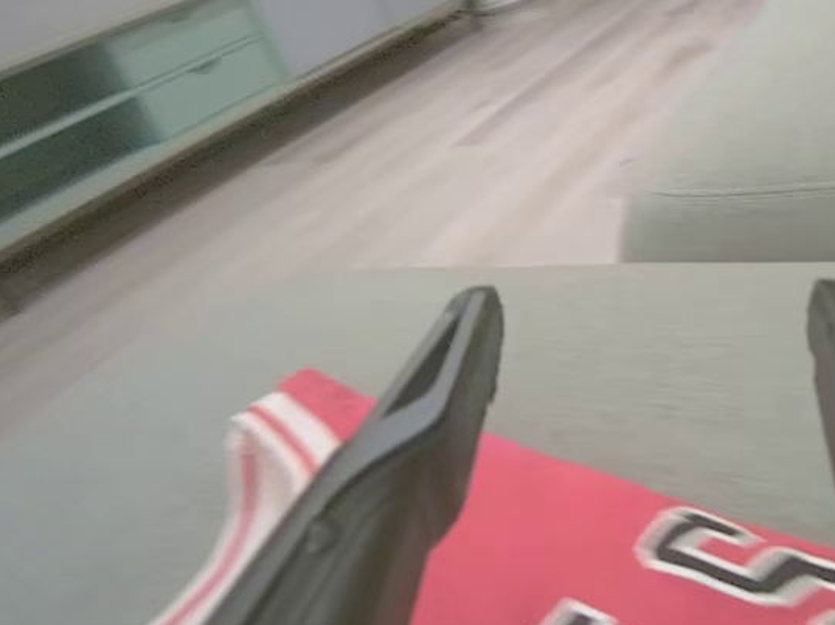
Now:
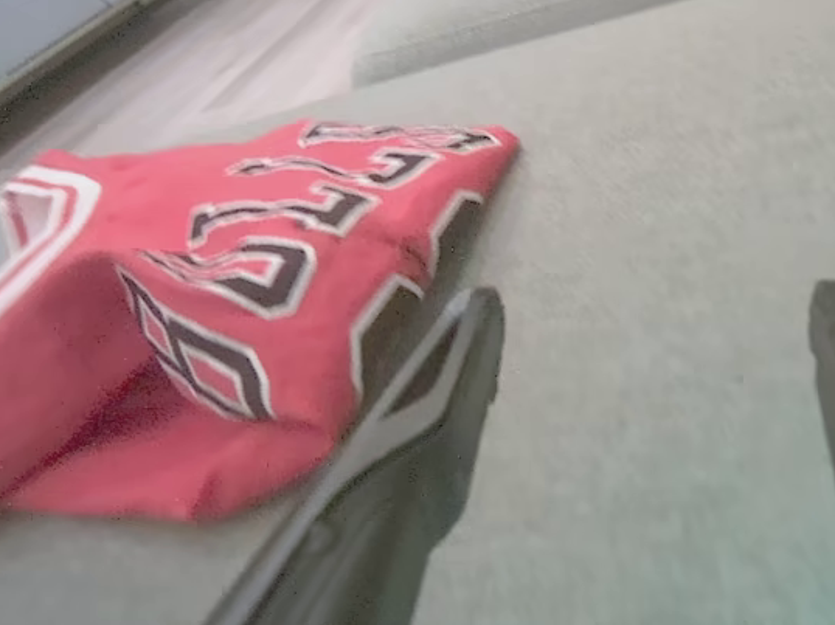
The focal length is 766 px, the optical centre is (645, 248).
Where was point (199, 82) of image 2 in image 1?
[454, 115]
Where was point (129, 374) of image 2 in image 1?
out of view
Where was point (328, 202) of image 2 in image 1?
out of view
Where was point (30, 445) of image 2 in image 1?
out of view
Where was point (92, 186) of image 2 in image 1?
hidden
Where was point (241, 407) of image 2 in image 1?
out of view
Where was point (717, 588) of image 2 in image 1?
out of view
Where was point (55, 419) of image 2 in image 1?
out of view
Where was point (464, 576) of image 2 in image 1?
out of view
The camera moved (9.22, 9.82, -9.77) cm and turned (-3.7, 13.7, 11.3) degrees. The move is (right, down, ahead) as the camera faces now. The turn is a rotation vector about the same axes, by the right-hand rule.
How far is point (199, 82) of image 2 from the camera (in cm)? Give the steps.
In image 1: (454, 115)
Lens distortion: small
Without the rotation = (454, 115) rotated by (3.7, -13.7, -11.3) degrees = (209, 112)
Disparity in y = 112 - 82 = 30 px
Pixels from centre = 112 - 248 = -136 px
Depth = (focal length * move down - pixels from centre * move ahead) / disparity = (766 * 9.82 - (-136) * (-9.77)) / 30 = (7522.12 - 1328.72) / 30 = 6193.4 / 30 = 206.4 cm
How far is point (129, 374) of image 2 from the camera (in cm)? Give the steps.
In image 1: out of view, so can't triangulate
Estimated depth: about 21.0 cm
